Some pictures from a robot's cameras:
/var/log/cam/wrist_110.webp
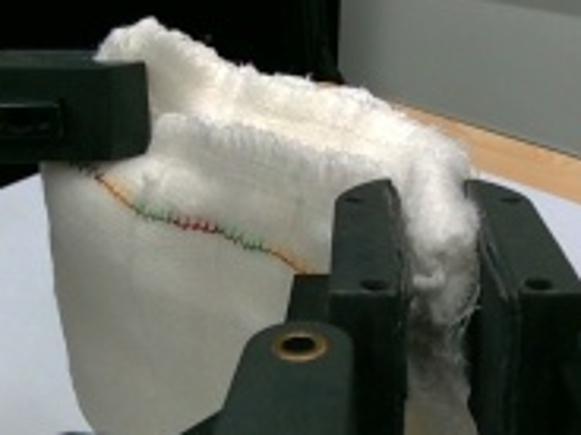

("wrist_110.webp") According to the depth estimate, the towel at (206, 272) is sixteen centimetres from the camera.
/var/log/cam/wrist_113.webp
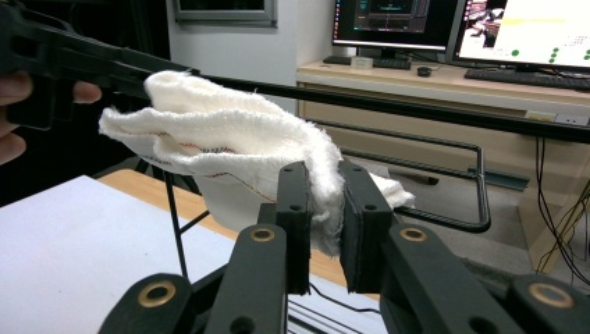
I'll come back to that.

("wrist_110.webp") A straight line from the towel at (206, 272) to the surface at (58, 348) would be twenty-eight centimetres long.
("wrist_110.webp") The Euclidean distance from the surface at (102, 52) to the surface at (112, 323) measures seven centimetres.
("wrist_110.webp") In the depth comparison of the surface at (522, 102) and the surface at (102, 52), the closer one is the surface at (102, 52).
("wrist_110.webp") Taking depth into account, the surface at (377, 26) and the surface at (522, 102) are forty-six centimetres apart.
